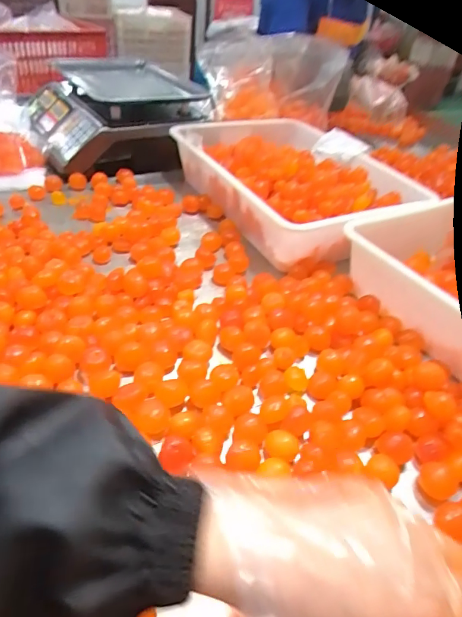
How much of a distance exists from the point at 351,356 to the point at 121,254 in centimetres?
36.9

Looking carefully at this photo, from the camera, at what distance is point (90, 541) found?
156 mm

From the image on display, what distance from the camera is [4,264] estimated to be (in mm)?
545

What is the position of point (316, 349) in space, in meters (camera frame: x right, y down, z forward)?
(0.102, 0.049, 0.500)

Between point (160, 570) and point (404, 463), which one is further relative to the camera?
point (404, 463)

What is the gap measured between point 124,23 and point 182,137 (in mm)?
1663

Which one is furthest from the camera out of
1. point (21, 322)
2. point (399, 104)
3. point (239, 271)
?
point (399, 104)

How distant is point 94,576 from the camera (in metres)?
0.156

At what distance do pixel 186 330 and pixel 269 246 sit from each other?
22.0 cm

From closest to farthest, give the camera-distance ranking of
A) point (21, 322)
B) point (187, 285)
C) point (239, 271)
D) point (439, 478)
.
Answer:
point (439, 478) → point (21, 322) → point (187, 285) → point (239, 271)

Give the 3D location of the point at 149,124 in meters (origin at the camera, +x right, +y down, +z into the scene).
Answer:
(-0.158, -0.355, 0.809)

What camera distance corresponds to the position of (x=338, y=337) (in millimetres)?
513

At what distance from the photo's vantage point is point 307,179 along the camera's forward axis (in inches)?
25.88

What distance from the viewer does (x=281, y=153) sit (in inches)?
28.08

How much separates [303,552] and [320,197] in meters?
0.546

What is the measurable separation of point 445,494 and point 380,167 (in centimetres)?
55.2

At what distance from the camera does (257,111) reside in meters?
0.872

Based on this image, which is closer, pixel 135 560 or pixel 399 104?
pixel 135 560

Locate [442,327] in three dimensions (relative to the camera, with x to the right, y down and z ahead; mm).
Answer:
(278, 25, 551)

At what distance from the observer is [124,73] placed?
0.985 m

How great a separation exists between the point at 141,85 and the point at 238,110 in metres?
0.323

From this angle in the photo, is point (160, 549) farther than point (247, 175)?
No

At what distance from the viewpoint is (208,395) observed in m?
0.410
